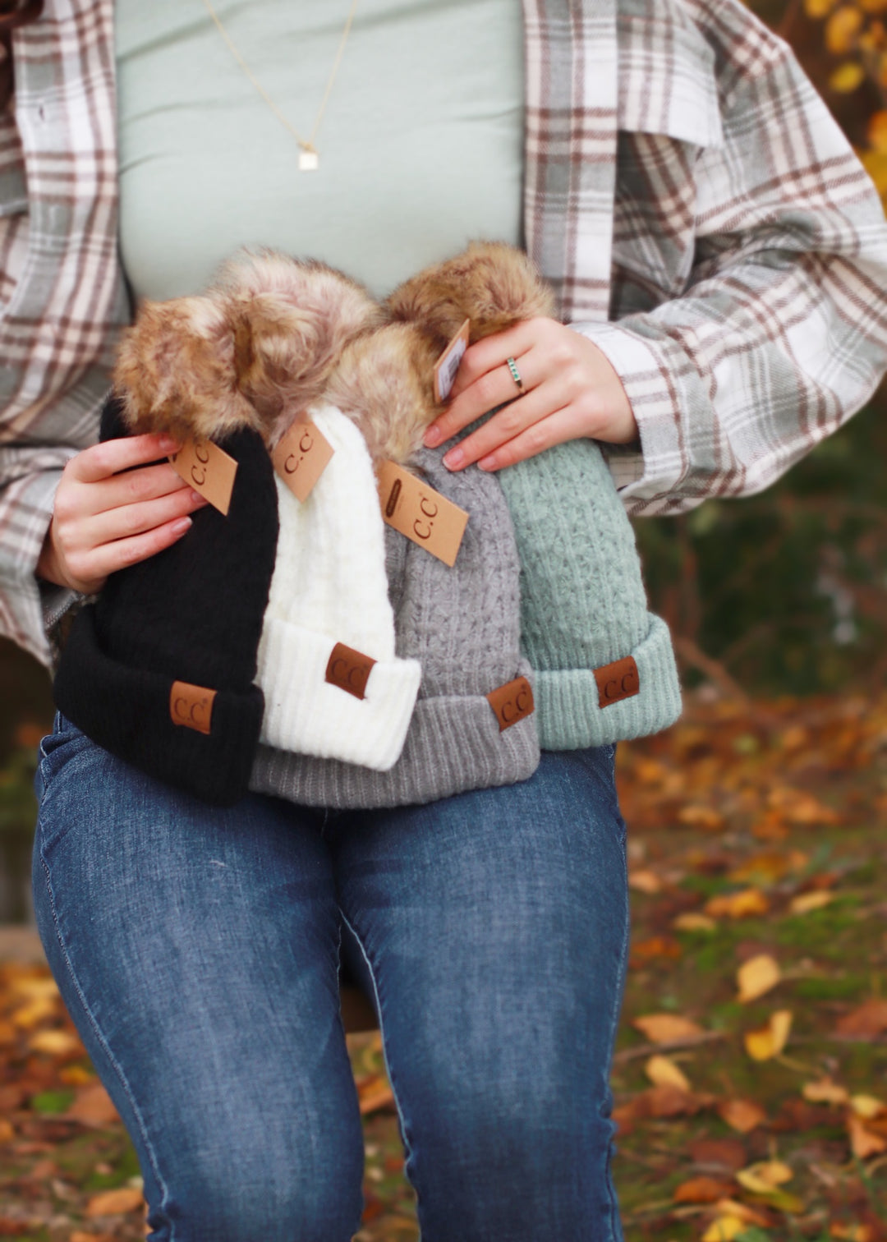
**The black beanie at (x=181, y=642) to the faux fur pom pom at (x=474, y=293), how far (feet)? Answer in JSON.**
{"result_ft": 1.0}

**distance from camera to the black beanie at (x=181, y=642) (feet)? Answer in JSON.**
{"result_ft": 3.8}

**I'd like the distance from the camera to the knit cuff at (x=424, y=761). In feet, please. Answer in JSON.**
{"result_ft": 3.9}

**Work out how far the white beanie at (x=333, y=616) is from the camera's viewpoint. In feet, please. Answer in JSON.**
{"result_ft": 3.9}

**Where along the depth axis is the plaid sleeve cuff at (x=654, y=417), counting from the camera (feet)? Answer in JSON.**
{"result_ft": 4.2}

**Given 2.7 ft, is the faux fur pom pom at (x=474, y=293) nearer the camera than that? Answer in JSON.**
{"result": false}

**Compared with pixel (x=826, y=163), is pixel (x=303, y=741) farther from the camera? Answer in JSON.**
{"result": false}

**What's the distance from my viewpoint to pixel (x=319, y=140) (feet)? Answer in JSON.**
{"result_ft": 4.4}

